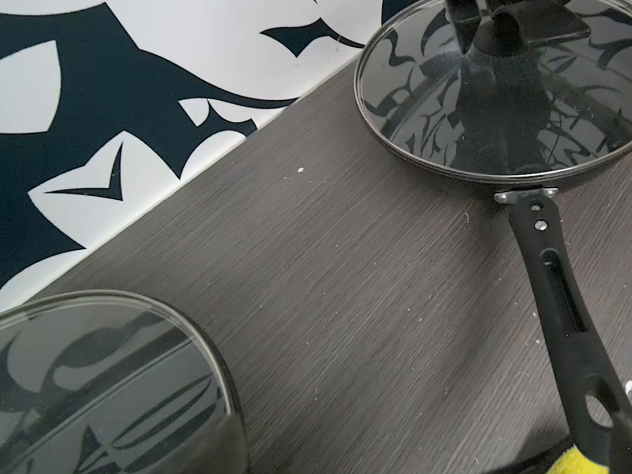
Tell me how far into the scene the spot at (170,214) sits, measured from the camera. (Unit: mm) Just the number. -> 507
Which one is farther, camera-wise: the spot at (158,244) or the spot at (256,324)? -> spot at (158,244)
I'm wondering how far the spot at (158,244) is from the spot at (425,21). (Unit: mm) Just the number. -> 377
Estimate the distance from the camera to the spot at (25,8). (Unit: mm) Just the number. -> 412
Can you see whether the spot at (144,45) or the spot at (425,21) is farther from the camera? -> spot at (144,45)
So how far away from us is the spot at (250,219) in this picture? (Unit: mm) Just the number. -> 463
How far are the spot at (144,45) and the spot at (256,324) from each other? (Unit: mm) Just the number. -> 311
